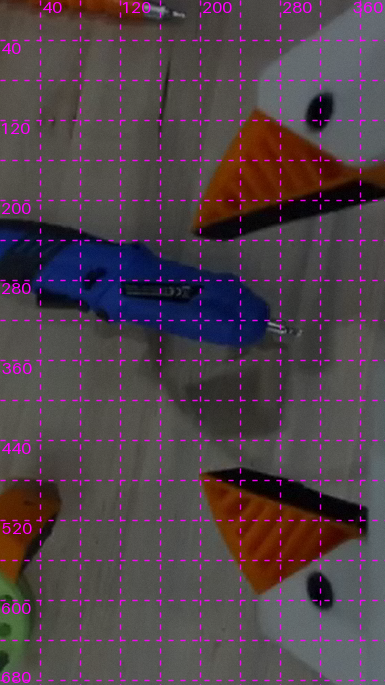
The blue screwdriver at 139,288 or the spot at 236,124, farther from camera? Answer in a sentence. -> The spot at 236,124 is further away.
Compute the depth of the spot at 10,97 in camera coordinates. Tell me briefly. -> Estimated at 36 cm.
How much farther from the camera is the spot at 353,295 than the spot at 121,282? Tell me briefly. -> by 5 cm
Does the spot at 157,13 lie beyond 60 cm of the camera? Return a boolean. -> false
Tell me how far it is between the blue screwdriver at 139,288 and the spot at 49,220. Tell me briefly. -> About 10 cm apart.
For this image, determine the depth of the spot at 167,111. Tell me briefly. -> Approximately 37 cm.
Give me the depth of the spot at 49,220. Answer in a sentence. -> It's 36 cm away.
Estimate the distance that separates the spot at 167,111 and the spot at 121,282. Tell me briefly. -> Straight line: 14 cm.
